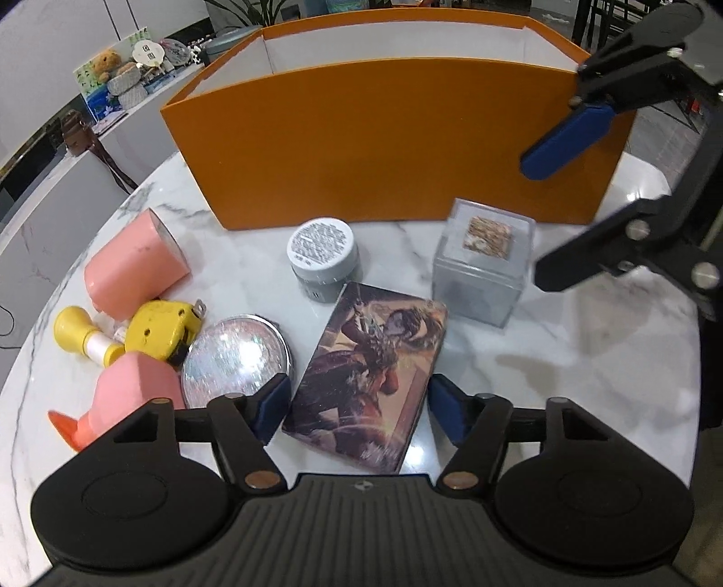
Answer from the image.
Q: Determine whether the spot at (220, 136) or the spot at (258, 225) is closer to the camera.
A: spot at (220, 136)
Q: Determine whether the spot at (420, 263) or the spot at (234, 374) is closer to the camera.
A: spot at (234, 374)
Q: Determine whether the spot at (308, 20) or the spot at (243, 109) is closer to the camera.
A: spot at (243, 109)
